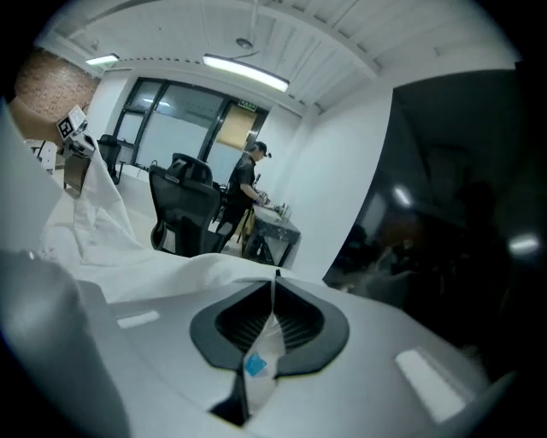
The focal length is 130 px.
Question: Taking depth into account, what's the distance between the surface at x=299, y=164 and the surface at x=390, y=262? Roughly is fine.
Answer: 80 in

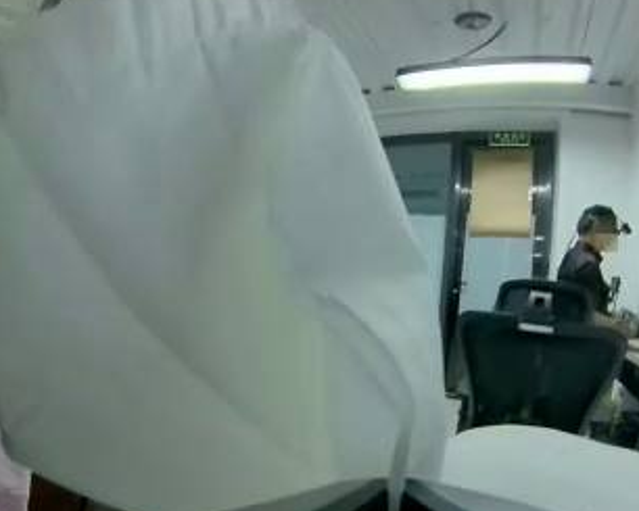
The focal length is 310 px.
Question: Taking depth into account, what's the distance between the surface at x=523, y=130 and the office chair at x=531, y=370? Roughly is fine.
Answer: 103 in

